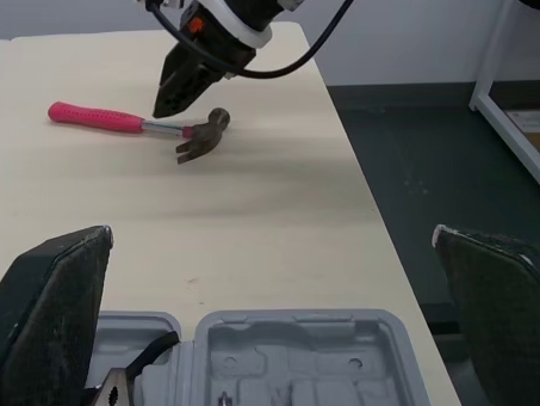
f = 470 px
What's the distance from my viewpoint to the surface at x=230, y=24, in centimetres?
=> 33.8
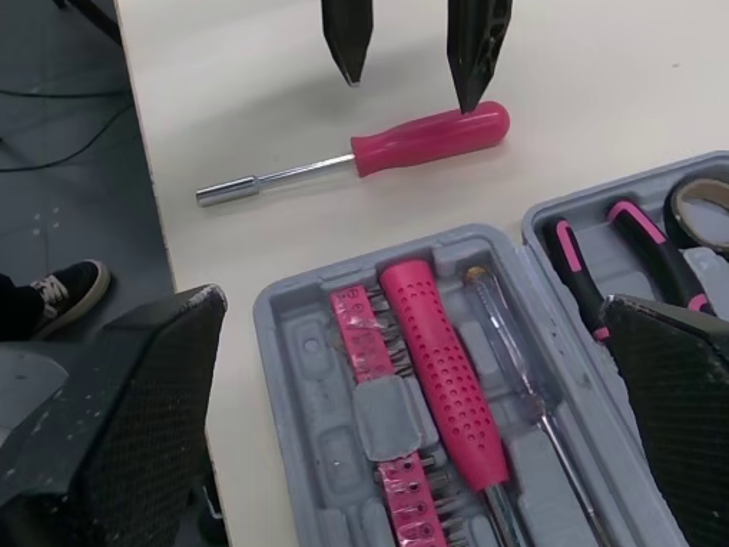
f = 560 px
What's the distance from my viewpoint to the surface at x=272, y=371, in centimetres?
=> 24.3
